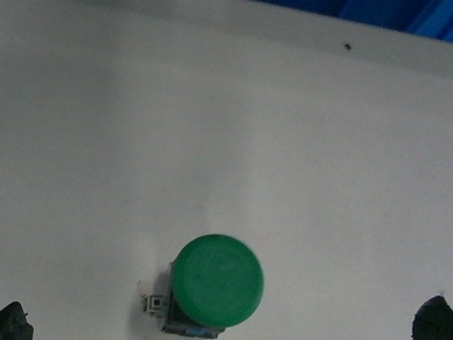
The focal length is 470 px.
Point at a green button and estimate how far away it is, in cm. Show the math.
Location: (216, 272)
Opposite edges: (172, 280), (263, 280)
Apparent size = 263 - 172 = 91 px
Real size ≈ 3.6 cm
Distance from the camera = focal length * real size / apparent size = 470 * 3.6 / 91 = 18.6 cm
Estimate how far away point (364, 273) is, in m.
0.278
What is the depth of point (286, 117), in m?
0.309
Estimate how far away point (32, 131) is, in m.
0.274
